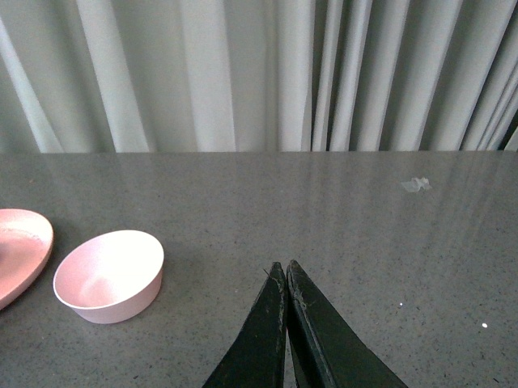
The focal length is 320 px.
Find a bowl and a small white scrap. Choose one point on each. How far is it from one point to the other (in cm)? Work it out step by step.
Bowl: at (108, 279), depth ≈ 39.3 cm
Small white scrap: at (413, 186), depth ≈ 58.0 cm
Gap in the image plane ≈ 47.8 cm
Depth gap = 58.0 − 39.3 = 18.7 cm
Straight-line distance = √(gap in the image plane² + depth gap²) = √(47.8² + 18.7²) = 51.3 cm
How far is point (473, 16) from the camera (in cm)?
55.3
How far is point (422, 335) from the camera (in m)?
0.332
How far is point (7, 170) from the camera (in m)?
0.635
